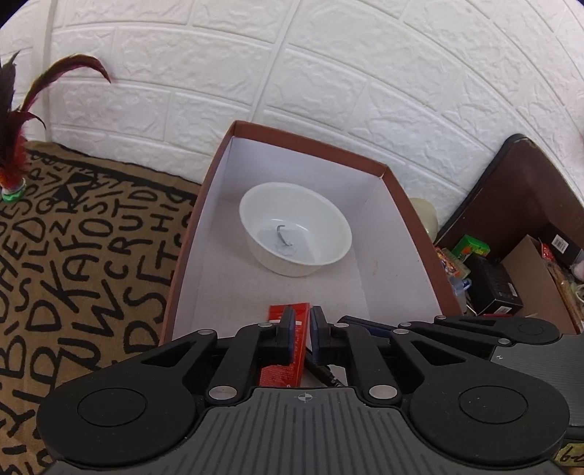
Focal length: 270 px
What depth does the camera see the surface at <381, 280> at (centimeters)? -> 27.3
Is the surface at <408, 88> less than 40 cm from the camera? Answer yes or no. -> yes
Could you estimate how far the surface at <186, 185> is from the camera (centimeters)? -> 31.8
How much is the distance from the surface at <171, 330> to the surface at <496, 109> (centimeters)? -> 40.9
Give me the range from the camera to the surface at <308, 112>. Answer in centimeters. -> 28.1
